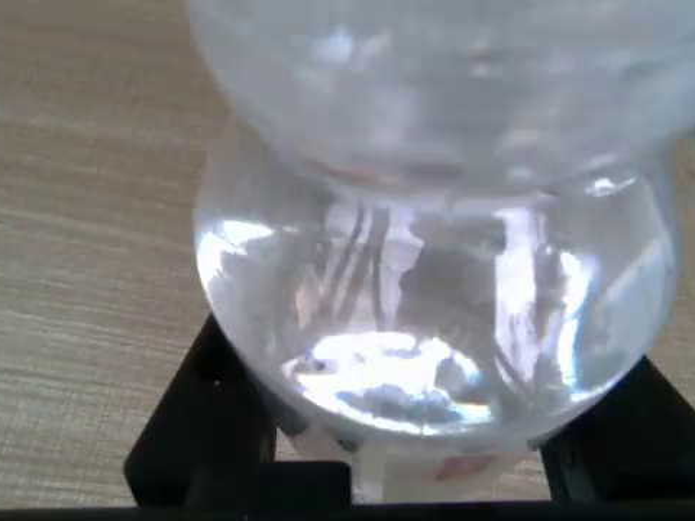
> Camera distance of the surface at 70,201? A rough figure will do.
0.21 m.
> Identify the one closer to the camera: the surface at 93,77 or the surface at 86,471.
The surface at 86,471.
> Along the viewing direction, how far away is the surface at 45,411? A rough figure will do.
0.18 m.
